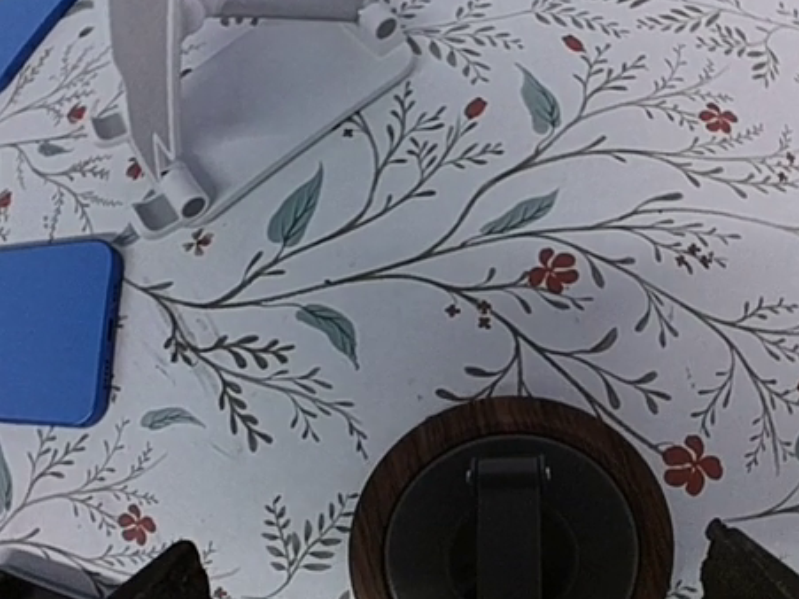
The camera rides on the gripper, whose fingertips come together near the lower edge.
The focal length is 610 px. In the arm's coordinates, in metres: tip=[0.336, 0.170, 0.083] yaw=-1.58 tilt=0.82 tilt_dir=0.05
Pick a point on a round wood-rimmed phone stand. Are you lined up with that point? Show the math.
Round wood-rimmed phone stand: at (606, 536)
Where the gripper would land if lowered vertically: (470, 551)
Error right in the picture ≈ 0.036 m
Error up in the picture ≈ 0.000 m
Picture right, in the arm's axes = (cos(yaw), sin(yaw)) = (cos(-1.58), sin(-1.58)) = (-0.009, -1.000)
Picture up, in the arm's axes = (-sin(yaw), cos(yaw)) = (1.000, -0.009)
Move = error right × picture right + error up × picture up = 0.036 × (-0.009, -1.000) + 0.000 × (1.000, -0.009) = (0.000, -0.036) m
Target = tip + move = (0.336, 0.170) + (0.000, -0.036) = (0.336, 0.134) m
Distance to move = √(0.000² + (-0.036)²) = 0.036 m
Lined up (within 0.02 m)? 0.036 ≥ 0.02, so no
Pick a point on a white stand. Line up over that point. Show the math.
White stand: at (326, 50)
Where the gripper would land if lowered vertically: (470, 551)
Error right in the picture ≈ -0.050 m
Error up in the picture ≈ 0.174 m
Picture right, in the arm's axes = (cos(yaw), sin(yaw)) = (cos(-1.58), sin(-1.58)) = (-0.009, -1.000)
Picture up, in the arm's axes = (-sin(yaw), cos(yaw)) = (1.000, -0.009)
Move = error right × picture right + error up × picture up = -0.050 × (-0.009, -1.000) + 0.174 × (1.000, -0.009) = (0.174, 0.048) m
Target = tip + move = (0.336, 0.170) + (0.174, 0.048) = (0.510, 0.218) m
Distance to move = √(0.174² + 0.048²) = 0.180 m
Lined up before the move (within 0.02 m)? 0.180 ≥ 0.02, so no
